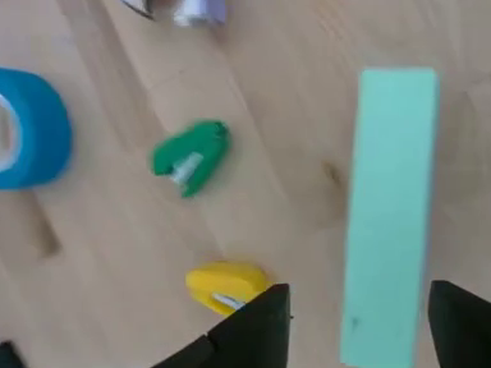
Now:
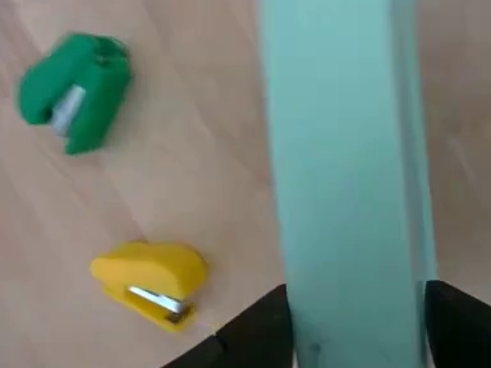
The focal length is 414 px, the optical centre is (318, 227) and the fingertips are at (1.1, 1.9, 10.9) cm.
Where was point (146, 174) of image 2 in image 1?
[231, 214]
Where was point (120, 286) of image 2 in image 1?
[207, 293]
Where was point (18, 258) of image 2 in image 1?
[114, 269]
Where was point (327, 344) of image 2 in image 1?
[361, 320]
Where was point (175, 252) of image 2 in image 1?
[250, 269]
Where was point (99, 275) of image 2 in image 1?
[191, 284]
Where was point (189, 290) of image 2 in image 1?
[254, 296]
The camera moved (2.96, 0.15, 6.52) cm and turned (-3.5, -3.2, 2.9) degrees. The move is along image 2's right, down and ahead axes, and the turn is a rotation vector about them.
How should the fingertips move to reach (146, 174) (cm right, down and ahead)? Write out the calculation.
Same point in image 1: (231, 214)
Lens distortion: small
Without the rotation = (231, 214) rotated by (3.5, 3.2, -2.9) degrees = (253, 193)
Disparity in x = 253 - 146 = 107 px
Pixels from centre = 253 - 318 = -65 px
Depth = (focal length * move right - pixels from centre * move ahead) / disparity = (414 * 2.96 - (-65) * 6.52) / 107 = (1225.44 - (-423.8)) / 107 = 1649.24 / 107 = 15.4 cm
Right of the camera = (x - centre x) * depth / focal length = (146 - 318) * 15.4 / 414 = -6.4 cm
Down from the camera = (y - centre y) * depth / focal length = (174 - 227) * 15.4 / 414 = -2.0 cm
Offset = (right, down, depth) - fingertips = (-6.4, -2.0, 15.4) - (1.1, 1.9, 10.9) = (-7.5, -3.9, 4.5) cm
Between the fingers? no
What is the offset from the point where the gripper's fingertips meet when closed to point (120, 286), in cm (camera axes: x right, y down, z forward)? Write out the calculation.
Same point in image 1: (207, 293)
Lens distortion: small
Without the rotation = (207, 293) rotated by (3.5, 3.2, -2.9) degrees = (235, 271)
Disparity in x = 235 - 120 = 115 px
Pixels from centre = 235 - 318 = -83 px
Depth = (focal length * move right - pixels from centre * move ahead) / disparity = (414 * 2.96 - (-83) * 6.52) / 115 = (1225.44 - (-541.16)) / 115 = 1766.6 / 115 = 15.4 cm
Right of the camera = (x - centre x) * depth / focal length = (120 - 318) * 15.4 / 414 = -7.4 cm
Down from the camera = (y - centre y) * depth / focal length = (286 - 227) * 15.4 / 414 = 2.2 cm
Offset = (right, down, depth) - fingertips = (-7.4, 2.2, 15.4) - (1.1, 1.9, 10.9) = (-8.5, 0.3, 4.5) cm
Between the fingers? no
